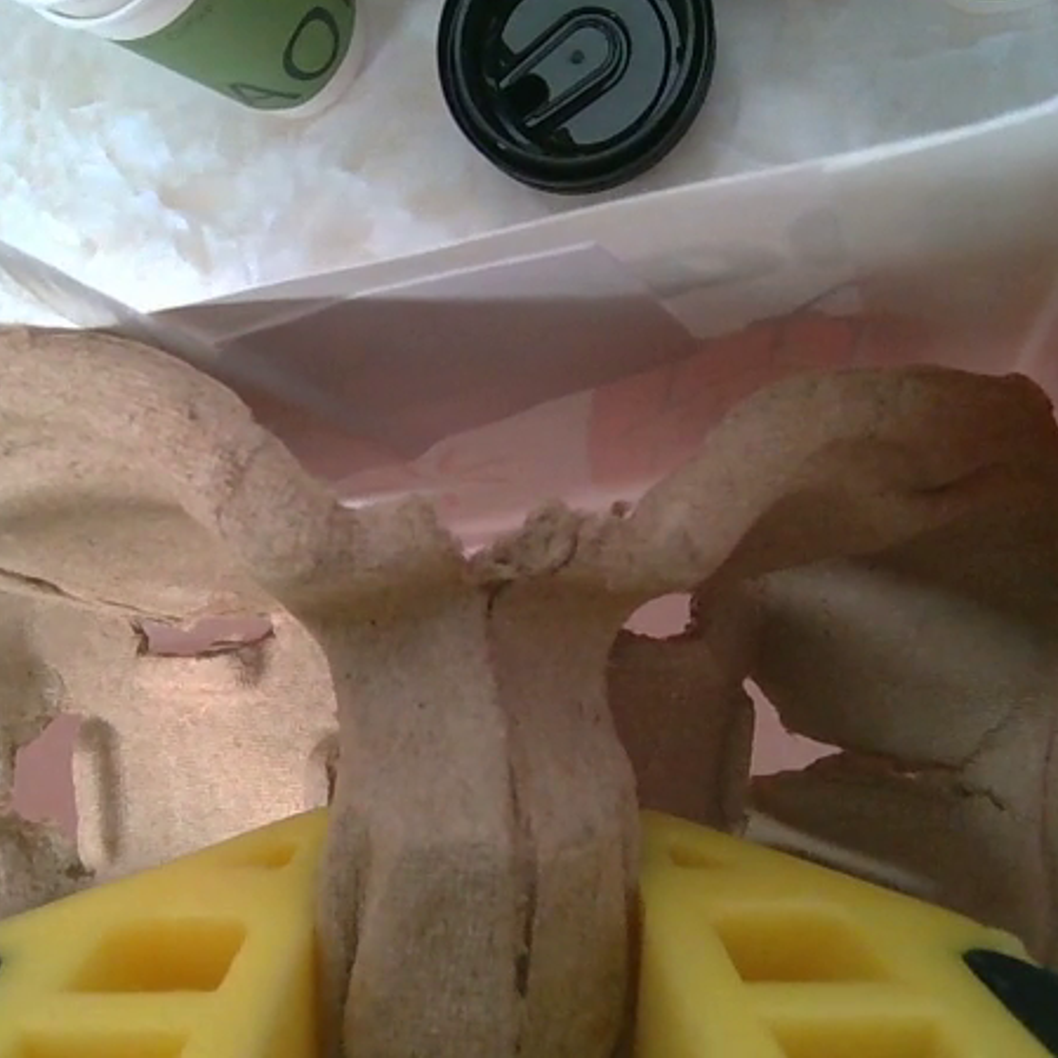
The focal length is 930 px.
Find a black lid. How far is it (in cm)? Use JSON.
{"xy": [576, 43], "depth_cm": 31.4}
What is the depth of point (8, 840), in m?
0.123
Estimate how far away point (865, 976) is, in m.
0.065
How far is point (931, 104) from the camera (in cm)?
28.8
